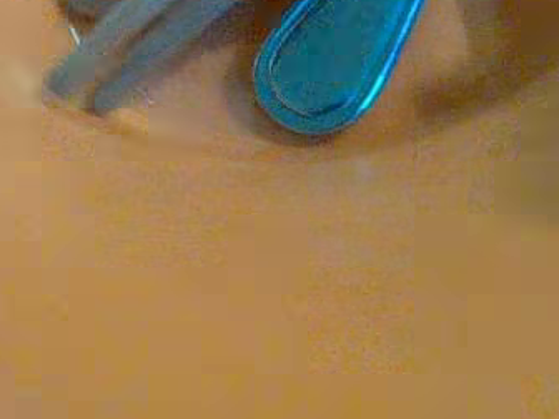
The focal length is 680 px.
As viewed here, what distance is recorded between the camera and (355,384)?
0.069 metres

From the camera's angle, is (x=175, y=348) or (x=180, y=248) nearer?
(x=175, y=348)

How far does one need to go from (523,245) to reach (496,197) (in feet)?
0.038

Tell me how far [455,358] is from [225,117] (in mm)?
74

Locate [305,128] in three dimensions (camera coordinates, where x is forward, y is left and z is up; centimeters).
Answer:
(12.4, -0.5, 1.5)

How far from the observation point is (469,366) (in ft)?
0.227

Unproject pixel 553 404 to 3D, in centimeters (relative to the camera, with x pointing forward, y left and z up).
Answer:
(6.3, -2.5, -1.8)

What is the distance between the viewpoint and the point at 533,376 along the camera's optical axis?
2.61 inches

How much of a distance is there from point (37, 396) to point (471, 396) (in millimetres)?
43

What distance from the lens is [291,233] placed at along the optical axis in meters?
0.098

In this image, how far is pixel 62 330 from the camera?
0.264ft

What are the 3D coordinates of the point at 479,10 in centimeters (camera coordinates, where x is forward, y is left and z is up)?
(12.7, -3.9, 3.9)

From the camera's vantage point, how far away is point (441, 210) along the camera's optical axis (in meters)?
0.095

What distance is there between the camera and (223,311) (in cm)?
8.3

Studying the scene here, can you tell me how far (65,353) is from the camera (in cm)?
7.7

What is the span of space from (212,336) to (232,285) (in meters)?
0.011

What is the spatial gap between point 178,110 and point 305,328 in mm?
67

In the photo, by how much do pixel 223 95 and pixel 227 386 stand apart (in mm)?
73

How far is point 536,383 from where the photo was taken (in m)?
0.066
